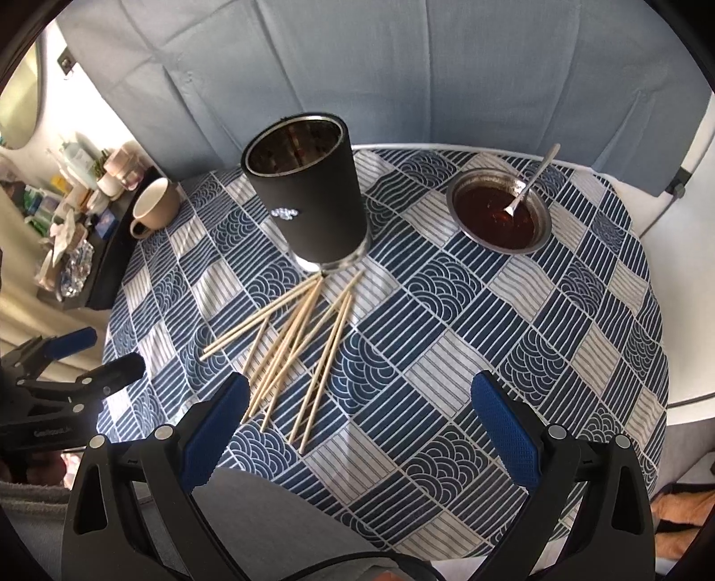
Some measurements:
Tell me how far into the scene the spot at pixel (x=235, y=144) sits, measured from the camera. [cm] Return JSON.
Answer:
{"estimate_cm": 42.5}
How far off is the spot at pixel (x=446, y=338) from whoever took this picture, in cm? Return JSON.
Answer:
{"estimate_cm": 29.4}
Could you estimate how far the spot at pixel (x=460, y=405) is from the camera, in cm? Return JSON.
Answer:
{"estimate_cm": 26.2}
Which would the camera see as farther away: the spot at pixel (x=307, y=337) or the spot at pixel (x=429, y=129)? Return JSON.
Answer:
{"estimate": "spot at pixel (x=429, y=129)"}
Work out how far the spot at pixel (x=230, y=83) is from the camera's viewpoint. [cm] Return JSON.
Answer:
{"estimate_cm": 29.6}
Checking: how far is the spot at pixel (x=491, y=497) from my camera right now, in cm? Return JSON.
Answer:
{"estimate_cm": 21.4}
